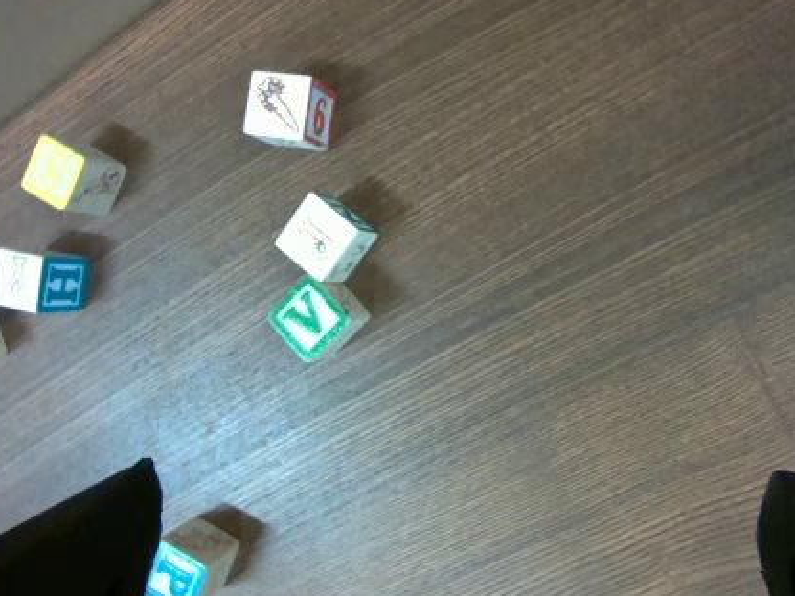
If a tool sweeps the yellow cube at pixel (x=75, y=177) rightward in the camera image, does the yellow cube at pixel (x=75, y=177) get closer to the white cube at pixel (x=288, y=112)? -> Yes.
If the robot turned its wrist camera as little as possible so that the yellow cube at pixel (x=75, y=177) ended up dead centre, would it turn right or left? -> Left.
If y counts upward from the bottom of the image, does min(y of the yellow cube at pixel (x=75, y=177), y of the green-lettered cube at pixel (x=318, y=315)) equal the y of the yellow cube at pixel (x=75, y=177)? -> No.
